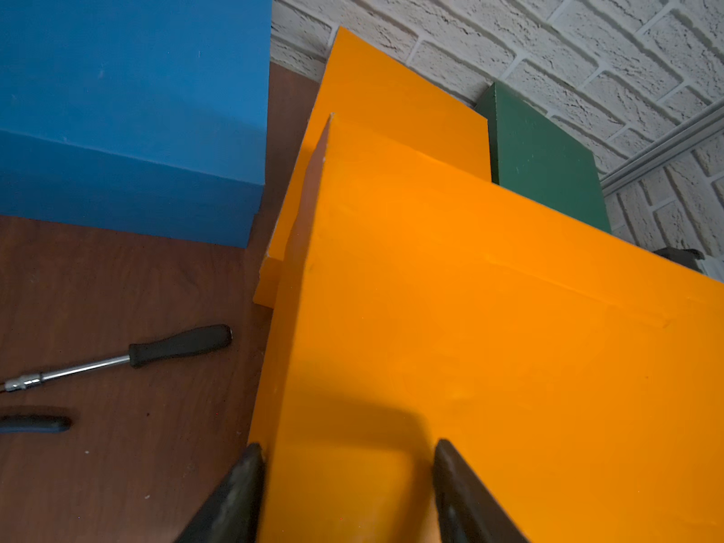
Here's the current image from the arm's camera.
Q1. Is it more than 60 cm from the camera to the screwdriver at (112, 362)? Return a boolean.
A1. False

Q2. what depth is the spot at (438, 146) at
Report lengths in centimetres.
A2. Approximately 40.0 cm

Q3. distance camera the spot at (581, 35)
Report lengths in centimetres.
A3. Approximately 50.3 cm

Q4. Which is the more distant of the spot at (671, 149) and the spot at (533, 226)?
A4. The spot at (671, 149)

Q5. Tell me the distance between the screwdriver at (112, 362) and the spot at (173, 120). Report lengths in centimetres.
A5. Approximately 20.0 cm

